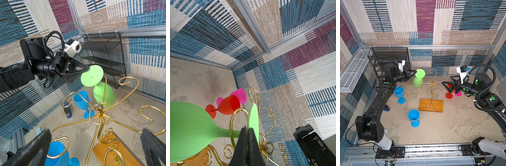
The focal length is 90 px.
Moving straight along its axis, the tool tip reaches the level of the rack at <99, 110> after 10 cm.
